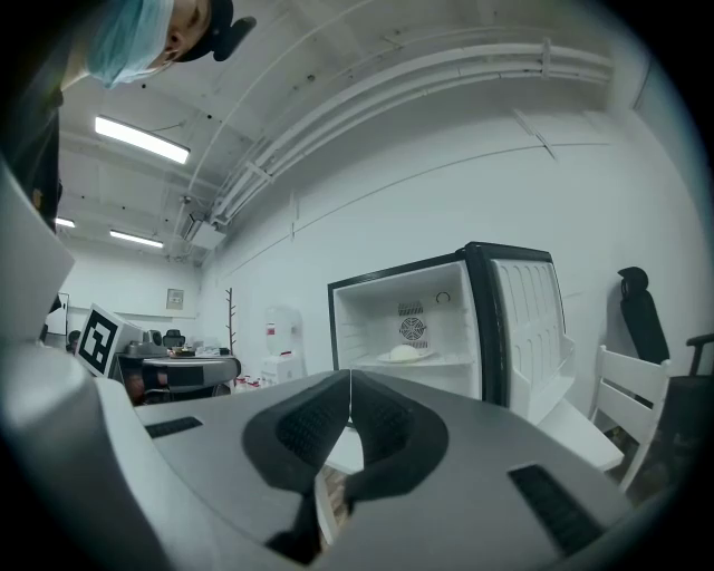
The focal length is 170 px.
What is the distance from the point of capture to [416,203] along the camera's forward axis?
1094mm

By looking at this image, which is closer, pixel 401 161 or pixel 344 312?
pixel 344 312

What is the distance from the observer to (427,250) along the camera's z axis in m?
1.027

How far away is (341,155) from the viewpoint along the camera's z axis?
153.8cm

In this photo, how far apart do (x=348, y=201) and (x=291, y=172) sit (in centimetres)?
127.2

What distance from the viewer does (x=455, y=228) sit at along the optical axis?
3.095 ft

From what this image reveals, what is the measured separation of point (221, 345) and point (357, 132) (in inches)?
146.96

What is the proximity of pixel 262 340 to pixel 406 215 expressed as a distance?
1931mm

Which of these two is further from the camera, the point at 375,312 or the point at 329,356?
the point at 329,356

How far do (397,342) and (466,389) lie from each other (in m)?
0.292

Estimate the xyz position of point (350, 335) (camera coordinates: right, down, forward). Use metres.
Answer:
(-0.007, 0.160, 0.547)

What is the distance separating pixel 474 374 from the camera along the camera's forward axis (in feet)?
1.051

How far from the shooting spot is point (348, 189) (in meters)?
1.427

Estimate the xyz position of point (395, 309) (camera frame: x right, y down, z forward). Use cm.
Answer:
(16.1, 8.6, 62.5)

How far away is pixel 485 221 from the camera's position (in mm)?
845

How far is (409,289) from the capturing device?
55.7 centimetres

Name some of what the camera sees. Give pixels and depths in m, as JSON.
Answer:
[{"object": "plate", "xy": [422, 356], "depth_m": 0.422}, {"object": "round fan grille", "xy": [413, 328], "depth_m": 0.574}, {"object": "fridge", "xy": [479, 323], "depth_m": 0.303}]

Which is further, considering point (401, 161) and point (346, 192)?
point (346, 192)
